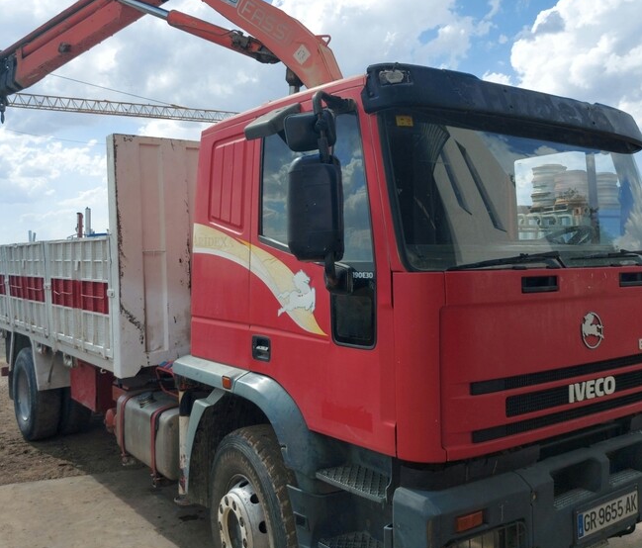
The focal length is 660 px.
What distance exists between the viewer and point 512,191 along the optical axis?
3047mm

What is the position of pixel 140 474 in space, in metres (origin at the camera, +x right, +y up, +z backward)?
(-1.68, -1.87, -6.36)

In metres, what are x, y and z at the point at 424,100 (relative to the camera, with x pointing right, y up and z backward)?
(0.44, 0.73, -2.77)

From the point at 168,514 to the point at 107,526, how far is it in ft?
1.50

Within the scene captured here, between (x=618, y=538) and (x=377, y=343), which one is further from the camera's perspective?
(x=618, y=538)

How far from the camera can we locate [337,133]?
302 cm

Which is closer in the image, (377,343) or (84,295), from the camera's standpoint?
(377,343)

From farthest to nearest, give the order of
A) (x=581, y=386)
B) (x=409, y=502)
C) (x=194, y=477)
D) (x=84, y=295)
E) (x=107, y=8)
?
(x=107, y=8), (x=84, y=295), (x=194, y=477), (x=581, y=386), (x=409, y=502)

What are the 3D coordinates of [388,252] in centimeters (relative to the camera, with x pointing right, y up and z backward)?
(28, 9, -271)

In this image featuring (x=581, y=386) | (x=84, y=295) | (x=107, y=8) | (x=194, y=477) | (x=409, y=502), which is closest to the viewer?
(x=409, y=502)

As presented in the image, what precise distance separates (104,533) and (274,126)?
11.3 feet

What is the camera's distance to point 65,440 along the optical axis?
755 cm

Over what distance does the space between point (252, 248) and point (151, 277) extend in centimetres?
153

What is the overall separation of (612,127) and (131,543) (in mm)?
4148

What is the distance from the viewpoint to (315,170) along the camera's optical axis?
2.66m

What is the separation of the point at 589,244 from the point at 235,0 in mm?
3971

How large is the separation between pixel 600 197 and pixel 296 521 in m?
2.26

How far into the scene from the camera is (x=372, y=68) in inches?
110

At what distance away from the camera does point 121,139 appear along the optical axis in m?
4.72

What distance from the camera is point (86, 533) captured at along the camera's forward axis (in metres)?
4.96

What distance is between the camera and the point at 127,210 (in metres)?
4.76

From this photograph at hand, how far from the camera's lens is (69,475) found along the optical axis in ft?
21.0

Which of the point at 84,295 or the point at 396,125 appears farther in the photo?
the point at 84,295
